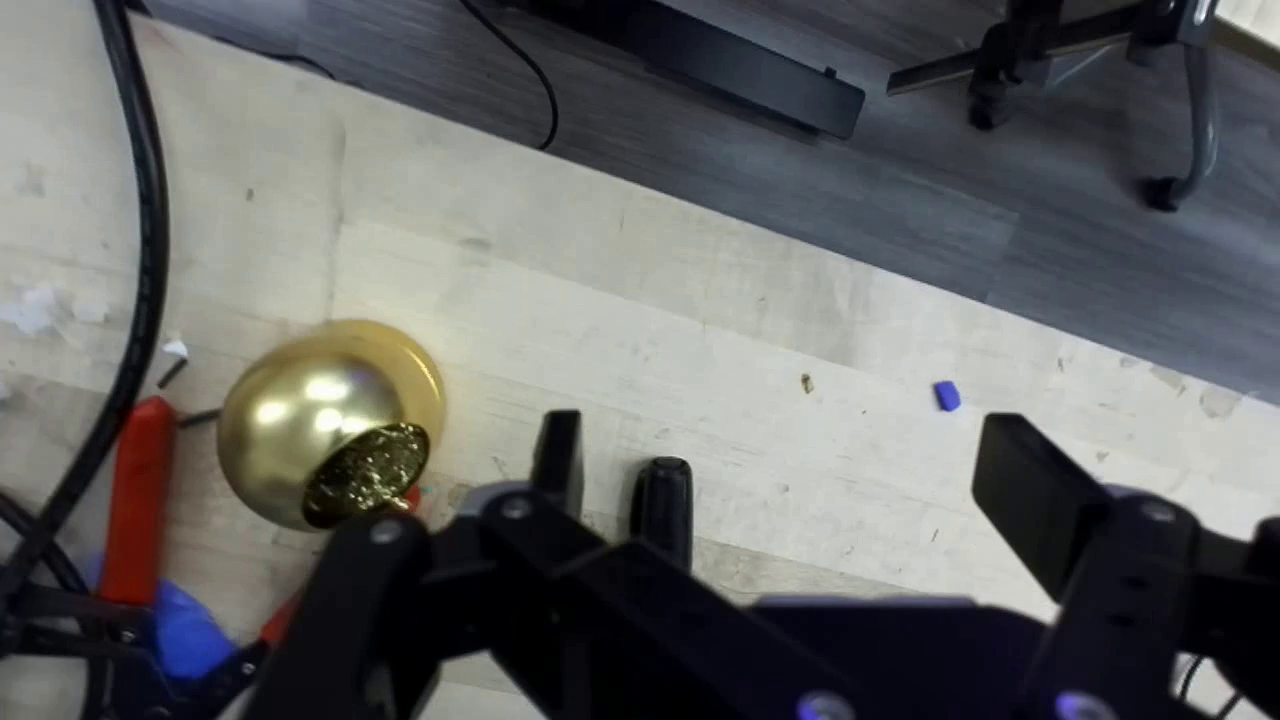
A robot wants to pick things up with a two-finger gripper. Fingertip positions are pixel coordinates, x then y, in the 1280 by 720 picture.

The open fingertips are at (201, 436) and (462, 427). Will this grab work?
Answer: Yes

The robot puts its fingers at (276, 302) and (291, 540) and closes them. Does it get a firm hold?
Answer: Yes

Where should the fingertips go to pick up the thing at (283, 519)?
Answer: [[309, 305], [344, 535]]

